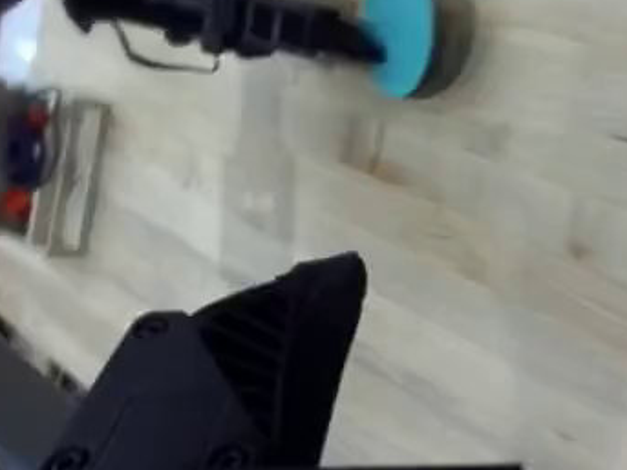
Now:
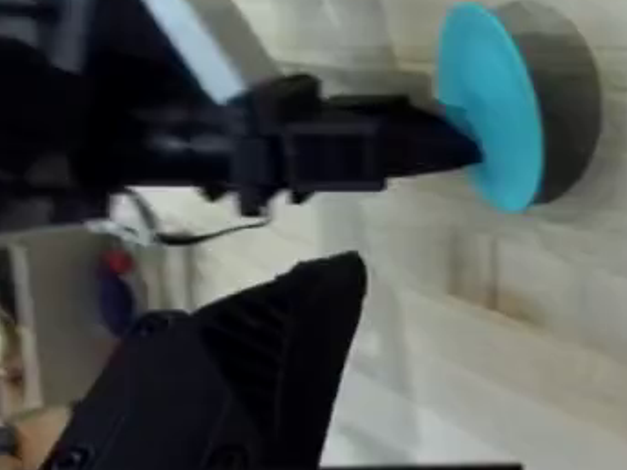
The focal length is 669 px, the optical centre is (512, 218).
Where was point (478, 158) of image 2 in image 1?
[381, 59]
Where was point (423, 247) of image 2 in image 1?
[326, 127]
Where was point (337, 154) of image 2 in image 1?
[285, 25]
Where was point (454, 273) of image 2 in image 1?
[346, 147]
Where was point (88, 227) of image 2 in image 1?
[8, 84]
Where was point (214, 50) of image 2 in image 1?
out of view
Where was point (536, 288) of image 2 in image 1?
[407, 159]
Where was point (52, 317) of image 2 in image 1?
out of view
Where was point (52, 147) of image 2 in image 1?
out of view
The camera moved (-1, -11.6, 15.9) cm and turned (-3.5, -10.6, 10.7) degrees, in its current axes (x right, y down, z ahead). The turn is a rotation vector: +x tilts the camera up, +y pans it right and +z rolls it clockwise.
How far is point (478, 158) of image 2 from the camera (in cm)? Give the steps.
In image 1: (381, 59)
Lens distortion: small
Corrected for the turn = (381, 59) rotated by (3.5, 10.6, -10.7) degrees = (474, 35)
Shift in y = 35 - 158 = -123 px
Pixels from centre = 35 - 218 = -183 px
Depth = (focal length · move down - pixels from centre · move ahead) / shift = (669 · (-11.6) - (-183) · 15.9) / (-123) = (-7760.4 - (-2909.7)) / (-123) = -4850.7 / (-123) = 39.4 cm
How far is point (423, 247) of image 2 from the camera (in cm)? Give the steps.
In image 1: (326, 127)
Lens distortion: small
Corrected for the turn = (326, 127) rotated by (3.5, 10.6, -10.7) degrees = (436, 113)
Shift in y = 113 - 247 = -134 px
Pixels from centre = 113 - 218 = -105 px
Depth = (focal length · move down - pixels from centre · move ahead) / shift = (669 · (-11.6) - (-105) · 15.9) / (-134) = (-7760.4 - (-1669.5)) / (-134) = -6090.9 / (-134) = 45.5 cm
